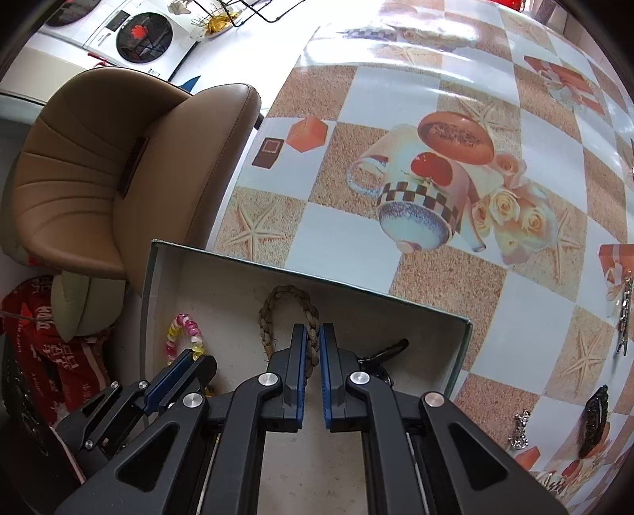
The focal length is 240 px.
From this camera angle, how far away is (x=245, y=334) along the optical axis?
15.8 centimetres

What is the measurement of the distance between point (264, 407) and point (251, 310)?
0.306 ft

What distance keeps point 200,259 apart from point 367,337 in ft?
0.435

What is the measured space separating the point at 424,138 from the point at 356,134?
0.046m

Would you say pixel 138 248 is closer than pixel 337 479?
No

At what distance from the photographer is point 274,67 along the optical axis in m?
0.882

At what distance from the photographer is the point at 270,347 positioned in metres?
0.148

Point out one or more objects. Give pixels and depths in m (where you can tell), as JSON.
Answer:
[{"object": "rope bracelet", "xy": [270, 317]}, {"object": "black hair clip", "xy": [594, 420]}, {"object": "patterned tablecloth", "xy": [396, 222], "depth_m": 0.134}, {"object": "dark clip", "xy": [380, 353], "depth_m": 0.124}]

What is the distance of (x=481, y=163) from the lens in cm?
11.4

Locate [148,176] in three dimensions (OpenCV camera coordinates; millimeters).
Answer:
(-363, -212, 427)

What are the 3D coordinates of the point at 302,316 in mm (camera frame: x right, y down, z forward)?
(-5, 27, 144)

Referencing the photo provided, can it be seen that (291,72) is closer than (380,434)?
No

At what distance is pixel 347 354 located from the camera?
98mm

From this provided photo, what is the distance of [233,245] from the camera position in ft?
0.565

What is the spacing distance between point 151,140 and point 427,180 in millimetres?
622

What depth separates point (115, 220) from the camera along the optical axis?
1.618 feet

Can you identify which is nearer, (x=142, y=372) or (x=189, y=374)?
(x=189, y=374)

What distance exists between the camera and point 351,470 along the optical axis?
128mm
